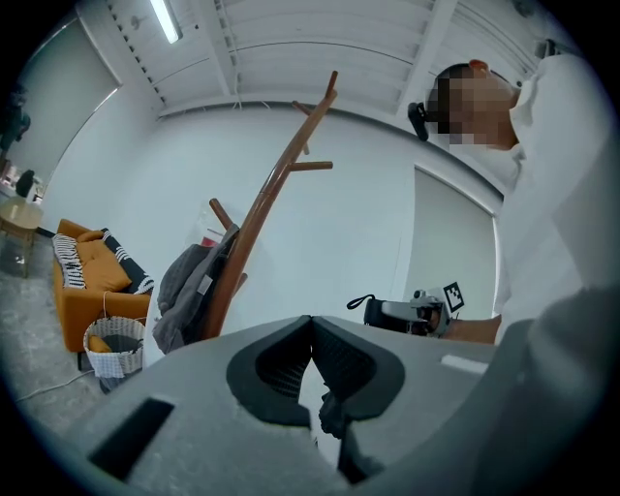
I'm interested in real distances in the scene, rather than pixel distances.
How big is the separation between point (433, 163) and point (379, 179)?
2.874 feet

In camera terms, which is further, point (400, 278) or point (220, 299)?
point (400, 278)

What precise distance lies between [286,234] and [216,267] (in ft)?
2.286

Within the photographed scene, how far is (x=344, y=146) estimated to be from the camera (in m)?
1.145

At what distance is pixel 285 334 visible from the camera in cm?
7.5

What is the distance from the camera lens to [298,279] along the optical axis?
837mm

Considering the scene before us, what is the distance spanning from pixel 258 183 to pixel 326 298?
37.33 inches

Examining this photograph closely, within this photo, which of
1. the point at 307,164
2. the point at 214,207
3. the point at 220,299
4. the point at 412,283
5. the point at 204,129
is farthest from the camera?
the point at 204,129

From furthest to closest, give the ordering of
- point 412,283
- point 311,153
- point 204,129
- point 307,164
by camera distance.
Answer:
1. point 204,129
2. point 311,153
3. point 412,283
4. point 307,164

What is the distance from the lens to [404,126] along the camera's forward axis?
41.91 inches

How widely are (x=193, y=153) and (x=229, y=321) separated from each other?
1.712m

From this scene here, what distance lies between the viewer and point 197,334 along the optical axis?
0.183 meters

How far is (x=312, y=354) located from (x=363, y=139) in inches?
64.01

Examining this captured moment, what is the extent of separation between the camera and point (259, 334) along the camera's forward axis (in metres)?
0.072

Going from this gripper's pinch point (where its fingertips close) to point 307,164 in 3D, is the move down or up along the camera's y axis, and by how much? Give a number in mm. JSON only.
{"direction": "up", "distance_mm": 222}

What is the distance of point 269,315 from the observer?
774mm

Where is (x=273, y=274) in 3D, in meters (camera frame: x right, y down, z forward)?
(-0.217, 0.173, 0.840)

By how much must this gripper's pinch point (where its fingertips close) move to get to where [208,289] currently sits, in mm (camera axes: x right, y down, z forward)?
(-182, 22, 107)

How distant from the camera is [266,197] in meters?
0.251

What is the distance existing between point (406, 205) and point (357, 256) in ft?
1.969

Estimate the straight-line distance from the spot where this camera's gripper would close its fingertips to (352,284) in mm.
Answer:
784

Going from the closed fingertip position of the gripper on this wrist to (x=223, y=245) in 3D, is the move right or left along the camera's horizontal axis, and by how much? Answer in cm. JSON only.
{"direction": "left", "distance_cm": 14.6}

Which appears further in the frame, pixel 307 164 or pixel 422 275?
pixel 422 275

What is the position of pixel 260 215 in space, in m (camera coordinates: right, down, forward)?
(-0.087, -0.052, 0.244)

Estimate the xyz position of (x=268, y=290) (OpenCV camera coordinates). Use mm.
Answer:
(-242, 261, 814)

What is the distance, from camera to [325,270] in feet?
2.802

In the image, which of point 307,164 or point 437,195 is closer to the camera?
point 307,164
